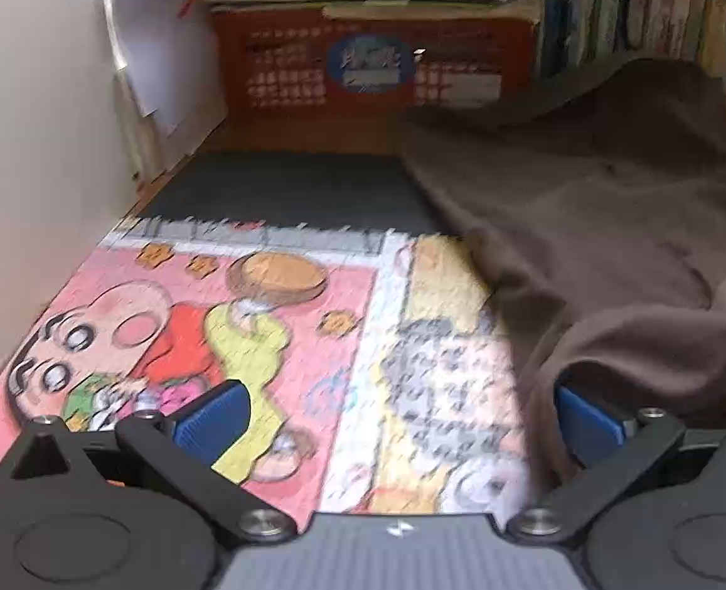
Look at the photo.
How far away does the cartoon puzzle located at (x=201, y=331) sit from the point where this was shot?
a. 16.7 cm
b. 28.7 cm
Answer:
b
Which is further into the scene, the counter located at (x=318, y=134) or point (x=664, y=430)?
a. point (x=664, y=430)
b. the counter located at (x=318, y=134)
Answer:
b
Estimate the camera's range to point (x=208, y=351).
a. 42.5 cm
b. 27.6 cm
Answer:
b
